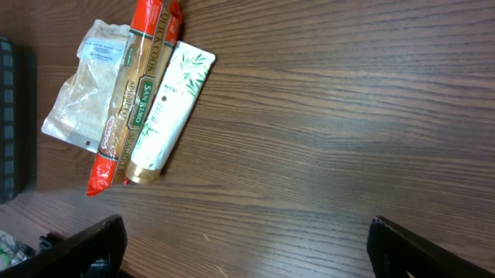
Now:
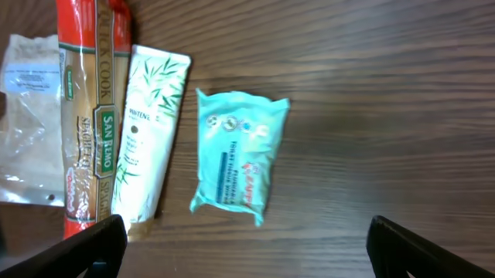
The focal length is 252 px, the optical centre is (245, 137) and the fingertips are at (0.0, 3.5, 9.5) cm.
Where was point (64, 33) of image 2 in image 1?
[135, 22]
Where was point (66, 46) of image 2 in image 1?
[134, 31]
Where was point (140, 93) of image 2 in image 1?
[174, 74]
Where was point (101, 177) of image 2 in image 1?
[131, 129]
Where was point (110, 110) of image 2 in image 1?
[151, 81]
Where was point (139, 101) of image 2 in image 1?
[172, 79]
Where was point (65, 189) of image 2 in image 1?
[103, 132]
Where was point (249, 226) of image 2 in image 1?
[230, 191]
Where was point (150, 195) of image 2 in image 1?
[162, 151]
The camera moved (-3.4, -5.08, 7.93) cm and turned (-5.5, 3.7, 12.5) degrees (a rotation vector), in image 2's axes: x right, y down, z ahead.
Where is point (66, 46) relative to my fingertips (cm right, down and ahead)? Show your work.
In image 1: (134, 31)
Lens distortion: small
Without the rotation = (134, 31) rotated by (5.5, -3.7, -12.5) degrees = (84, 28)
Shift in x = 84 - 66 = 18 px
Pixels from centre = 84 - 245 = -161 px
Depth = (focal length × move right - pixels from centre × move ahead) / shift = (252 × (-3.4) - (-161) × 7.93) / 18 = (-856.8 - (-1276.73)) / 18 = 419.93 / 18 = 23.3 cm
Right of the camera ≈ -16.8 cm
Down from the camera ≈ -8.5 cm
Offset = (right, down, depth) - fingertips = (-16.8, -8.5, 23.3) - (0.0, 3.5, 9.5) = (-16.8, -12.0, 13.8) cm
Between the fingers? no
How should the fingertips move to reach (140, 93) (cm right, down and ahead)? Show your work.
In image 1: (174, 74)
Lens distortion: small
Without the rotation = (174, 74) rotated by (5.5, -3.7, -12.5) degrees = (139, 66)
Shift in y = 66 - 93 = -27 px
Pixels from centre = 66 - 137 = -71 px
Depth = (focal length × move down - pixels from centre × move ahead) / shift = (252 × (-5.08) - (-71) × 7.93) / (-27) = (-1280.16 - (-563.03)) / (-27) = -717.13 / (-27) = 26.6 cm
Right of the camera = (x - centre x) × depth / focal length = (140 - 245) × 26.6 / 252 = -11.1 cm
Down from the camera = (y - centre y) × depth / focal length = (93 - 137) × 26.6 / 252 = -4.6 cm
Offset = (right, down, depth) - fingertips = (-11.1, -4.6, 26.6) - (0.0, 3.5, 9.5) = (-11.1, -8.1, 17.1) cm
Between the fingers? no
